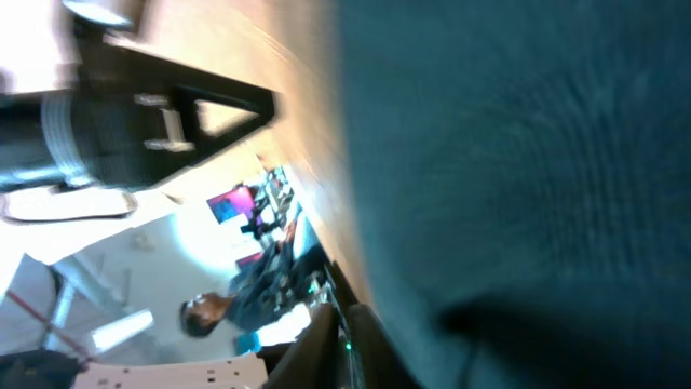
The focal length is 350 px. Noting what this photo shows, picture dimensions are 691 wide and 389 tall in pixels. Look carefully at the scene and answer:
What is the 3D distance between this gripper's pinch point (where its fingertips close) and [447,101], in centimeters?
7.5

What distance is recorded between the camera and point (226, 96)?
0.593 feet

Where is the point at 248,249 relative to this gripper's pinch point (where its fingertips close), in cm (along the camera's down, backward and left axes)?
(44.9, -293.6, 80.8)

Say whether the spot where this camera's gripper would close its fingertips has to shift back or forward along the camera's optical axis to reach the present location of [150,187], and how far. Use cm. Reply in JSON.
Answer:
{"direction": "forward", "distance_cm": 7.8}

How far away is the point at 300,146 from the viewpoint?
0.429 metres

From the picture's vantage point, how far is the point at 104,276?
3.173 metres

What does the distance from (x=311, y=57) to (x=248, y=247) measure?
295.2 centimetres

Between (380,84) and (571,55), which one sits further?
(380,84)

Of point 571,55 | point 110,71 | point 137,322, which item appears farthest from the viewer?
point 137,322

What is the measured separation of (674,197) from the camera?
0.061 meters

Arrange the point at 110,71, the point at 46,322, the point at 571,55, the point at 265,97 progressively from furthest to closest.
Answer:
the point at 46,322, the point at 265,97, the point at 110,71, the point at 571,55

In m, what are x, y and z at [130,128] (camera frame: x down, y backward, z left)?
(-0.030, -0.161, 0.098)

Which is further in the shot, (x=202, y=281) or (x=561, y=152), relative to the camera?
(x=202, y=281)

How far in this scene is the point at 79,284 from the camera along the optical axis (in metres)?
3.044

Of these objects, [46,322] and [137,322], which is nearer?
[46,322]

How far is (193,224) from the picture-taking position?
3080 millimetres

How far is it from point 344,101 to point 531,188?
139mm

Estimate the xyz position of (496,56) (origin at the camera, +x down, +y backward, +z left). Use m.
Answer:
(-0.034, -0.087, -0.038)

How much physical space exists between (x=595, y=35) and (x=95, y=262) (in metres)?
3.918

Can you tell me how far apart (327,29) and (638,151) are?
16.5 cm

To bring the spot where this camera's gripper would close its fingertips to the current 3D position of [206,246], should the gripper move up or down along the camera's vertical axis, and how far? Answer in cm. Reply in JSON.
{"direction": "down", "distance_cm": 43.9}

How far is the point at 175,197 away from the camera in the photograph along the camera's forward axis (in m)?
0.909

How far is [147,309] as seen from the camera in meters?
3.161

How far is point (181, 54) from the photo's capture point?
71.4 cm

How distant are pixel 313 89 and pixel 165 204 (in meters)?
0.788

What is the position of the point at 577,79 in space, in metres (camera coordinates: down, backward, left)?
(-0.023, -0.070, -0.047)

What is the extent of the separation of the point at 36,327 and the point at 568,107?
146.86 inches
